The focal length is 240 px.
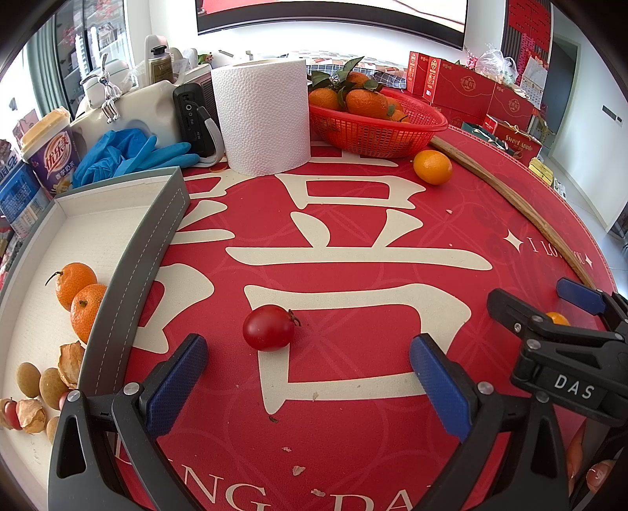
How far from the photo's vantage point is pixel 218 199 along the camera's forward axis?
181 mm

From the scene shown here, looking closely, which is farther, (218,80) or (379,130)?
(379,130)

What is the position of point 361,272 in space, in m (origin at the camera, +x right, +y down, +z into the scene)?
(0.031, 0.003, 0.139)

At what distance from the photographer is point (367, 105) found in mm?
180

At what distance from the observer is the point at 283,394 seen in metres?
0.100

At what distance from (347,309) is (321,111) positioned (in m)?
0.165

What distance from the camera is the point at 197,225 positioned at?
16.3 centimetres

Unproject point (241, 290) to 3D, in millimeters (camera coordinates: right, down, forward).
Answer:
(-37, 12, 132)

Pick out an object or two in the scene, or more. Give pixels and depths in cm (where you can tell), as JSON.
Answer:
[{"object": "grey-rimmed tray", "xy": [130, 271], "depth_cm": 10.6}, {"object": "small red tomato", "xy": [269, 328], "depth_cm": 10.0}, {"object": "paper towel roll", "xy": [263, 118], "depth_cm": 15.8}, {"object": "cup", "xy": [49, 153]}]

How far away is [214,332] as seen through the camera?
11.7 centimetres

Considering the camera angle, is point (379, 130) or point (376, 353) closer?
point (376, 353)

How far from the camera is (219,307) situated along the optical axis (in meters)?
0.125

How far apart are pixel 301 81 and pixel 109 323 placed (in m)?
0.207

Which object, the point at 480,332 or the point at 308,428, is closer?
the point at 308,428

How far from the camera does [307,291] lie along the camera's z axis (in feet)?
0.433

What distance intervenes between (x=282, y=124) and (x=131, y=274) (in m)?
0.152

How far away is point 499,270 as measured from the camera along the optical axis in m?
0.140

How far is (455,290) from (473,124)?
1.425 m
